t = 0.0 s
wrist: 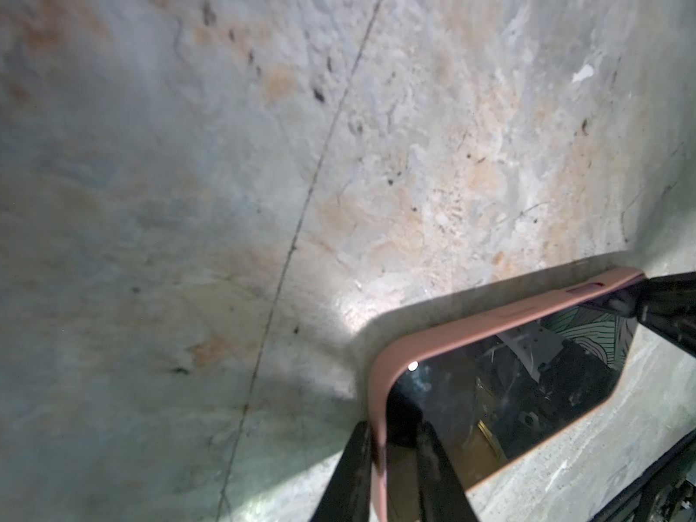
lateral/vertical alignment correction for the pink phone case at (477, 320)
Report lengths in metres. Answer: Right 0.03 metres, then up 0.03 metres
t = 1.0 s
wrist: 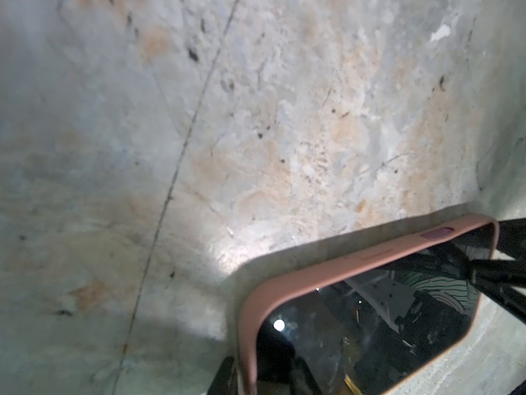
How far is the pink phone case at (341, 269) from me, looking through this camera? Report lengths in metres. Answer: 0.10 metres
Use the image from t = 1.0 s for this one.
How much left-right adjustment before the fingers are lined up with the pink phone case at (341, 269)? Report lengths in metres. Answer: Right 0.03 metres
